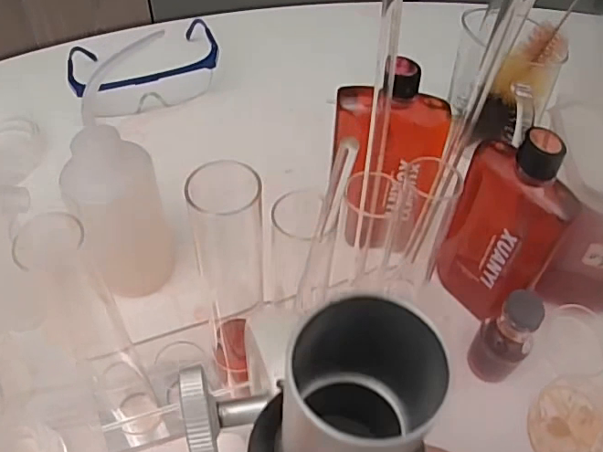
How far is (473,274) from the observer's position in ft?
1.25

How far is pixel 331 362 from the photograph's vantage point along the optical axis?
0.36 m

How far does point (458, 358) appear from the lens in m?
0.38

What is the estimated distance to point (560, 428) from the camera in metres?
0.34

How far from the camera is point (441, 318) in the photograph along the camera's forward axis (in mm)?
397

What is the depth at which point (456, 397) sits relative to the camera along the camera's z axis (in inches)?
14.09

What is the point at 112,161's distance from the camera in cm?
33.0

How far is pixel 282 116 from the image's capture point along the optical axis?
1.844 ft

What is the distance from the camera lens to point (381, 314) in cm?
36.9
